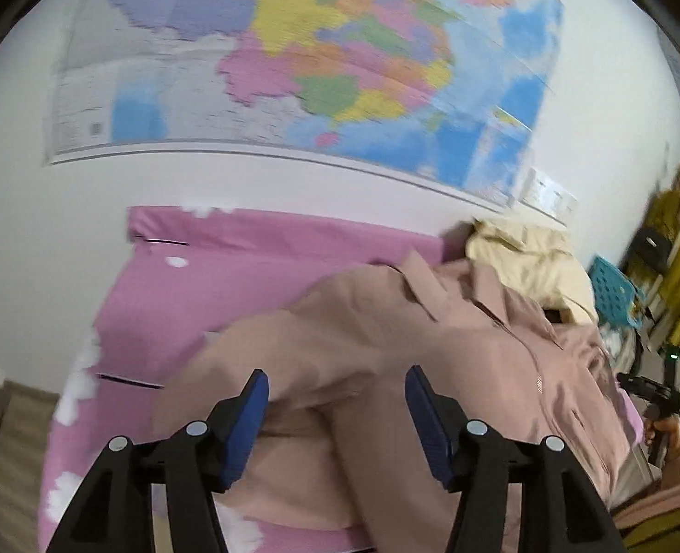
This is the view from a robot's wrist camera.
**What's the distance to the pink sheet located at (206, 289) from the camera position, in centimetres? Roughly is fine. Leave out the unit.**
34

**the depth at the large dusty-pink shirt located at (426, 335), in centimetres? Roughly is fine. Leave out the unit.**
32

**Find the distance between the wall map located at (317, 67) and the camera. I need it in centimetres. Roughly is fine. Leave out the unit.**
33

**Which is closer to where the photo was taken from, the spot at (448, 97) or the spot at (134, 116)?**
spot at (134, 116)

